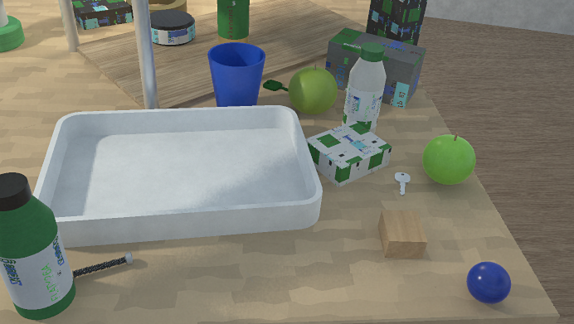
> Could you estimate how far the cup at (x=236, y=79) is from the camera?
66.2cm.
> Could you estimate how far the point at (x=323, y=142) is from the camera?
63.0cm.
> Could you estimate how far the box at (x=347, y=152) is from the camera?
61.5cm.
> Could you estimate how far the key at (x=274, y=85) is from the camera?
79.1cm.
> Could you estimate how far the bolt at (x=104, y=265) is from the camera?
48.2cm.
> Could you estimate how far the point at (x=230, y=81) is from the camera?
66.5cm.
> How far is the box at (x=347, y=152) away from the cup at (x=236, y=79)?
17.6cm.
